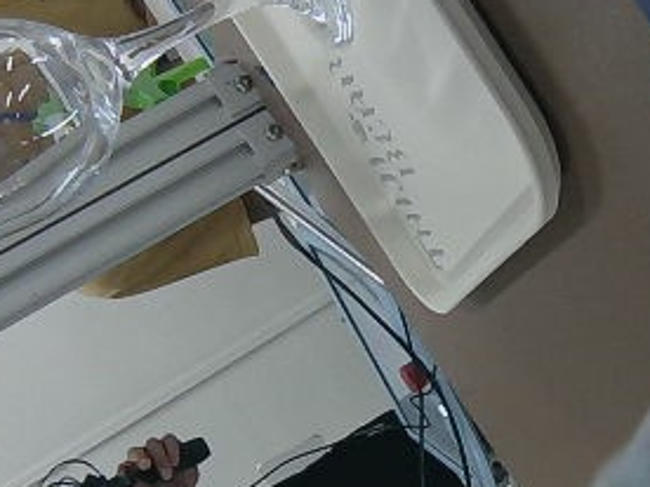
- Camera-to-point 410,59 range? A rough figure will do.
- 420 millimetres, roughly.
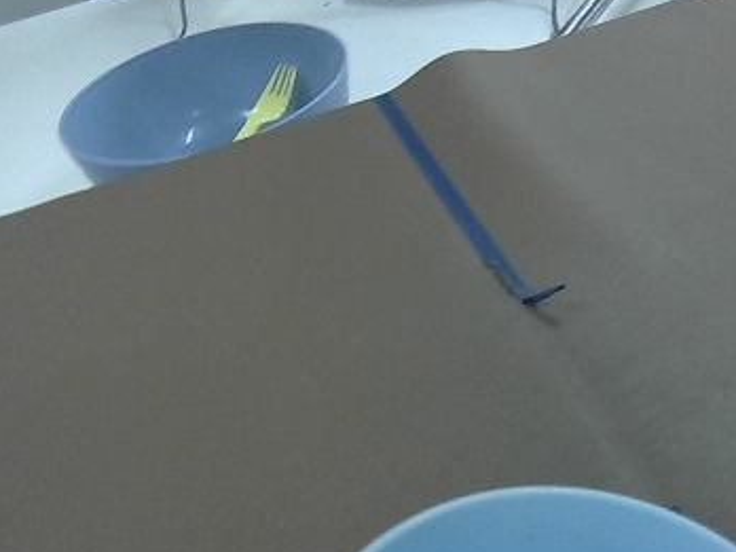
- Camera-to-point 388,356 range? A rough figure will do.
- 405 millimetres, roughly.
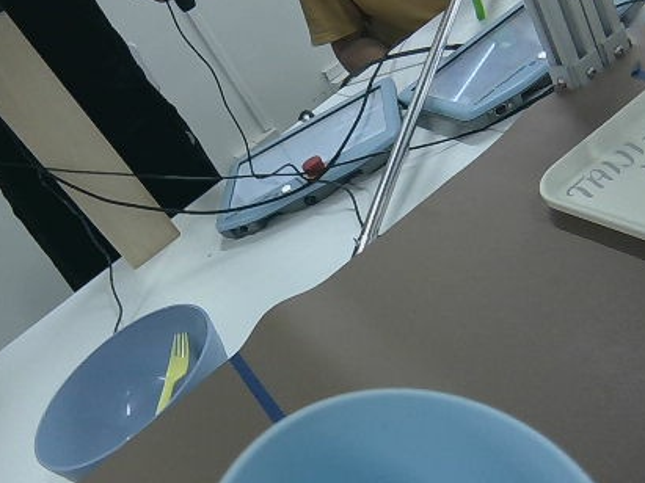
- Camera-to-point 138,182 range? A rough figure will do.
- 1105 millimetres, roughly.
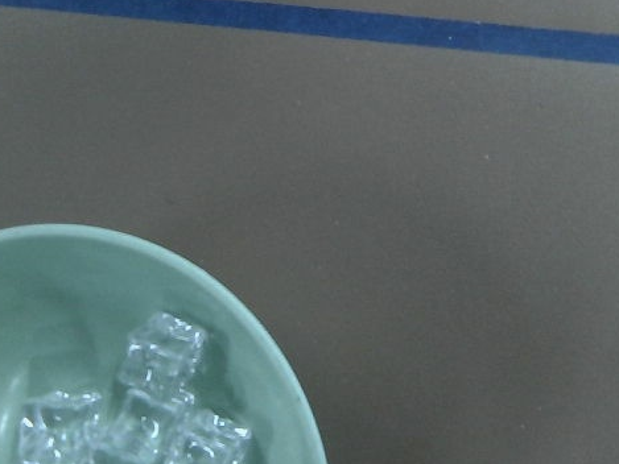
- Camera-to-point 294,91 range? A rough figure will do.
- 199 millimetres, roughly.
